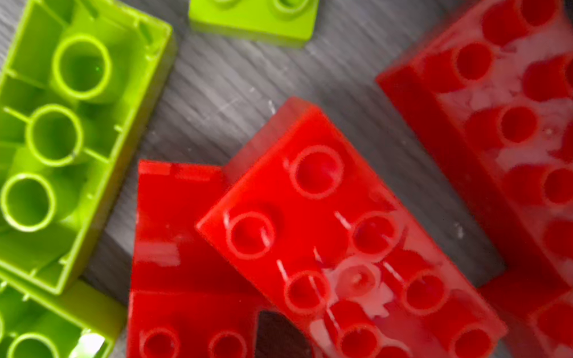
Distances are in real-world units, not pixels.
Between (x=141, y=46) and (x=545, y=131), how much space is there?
0.096 metres

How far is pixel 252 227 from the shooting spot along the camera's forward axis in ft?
0.244

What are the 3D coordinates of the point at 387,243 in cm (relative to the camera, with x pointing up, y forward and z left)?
(-1.2, 7.9, -1.8)

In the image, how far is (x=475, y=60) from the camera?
0.099 m

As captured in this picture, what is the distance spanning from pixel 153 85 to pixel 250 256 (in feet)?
0.144

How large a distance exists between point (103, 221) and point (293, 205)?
5.3cm

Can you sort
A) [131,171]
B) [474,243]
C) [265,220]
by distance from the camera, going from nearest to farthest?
1. [265,220]
2. [131,171]
3. [474,243]

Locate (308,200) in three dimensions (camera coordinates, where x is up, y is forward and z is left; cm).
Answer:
(-0.4, 7.6, -0.3)

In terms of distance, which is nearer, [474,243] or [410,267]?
[410,267]

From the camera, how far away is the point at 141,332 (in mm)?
83

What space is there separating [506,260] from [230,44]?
0.095 metres

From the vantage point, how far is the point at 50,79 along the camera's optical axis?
87mm

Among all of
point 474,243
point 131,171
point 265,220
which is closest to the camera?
point 265,220

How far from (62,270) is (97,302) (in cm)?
1.3

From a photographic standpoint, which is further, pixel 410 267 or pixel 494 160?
pixel 494 160

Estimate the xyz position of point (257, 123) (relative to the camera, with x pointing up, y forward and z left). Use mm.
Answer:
(14, 109, 9)

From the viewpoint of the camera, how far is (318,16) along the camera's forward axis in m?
0.110

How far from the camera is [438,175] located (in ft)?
0.394

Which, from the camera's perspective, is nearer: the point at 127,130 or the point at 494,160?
the point at 127,130

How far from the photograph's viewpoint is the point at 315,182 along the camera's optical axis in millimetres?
74

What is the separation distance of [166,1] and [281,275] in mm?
75

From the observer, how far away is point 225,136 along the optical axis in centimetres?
10.7

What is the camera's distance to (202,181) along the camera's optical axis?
0.087 metres
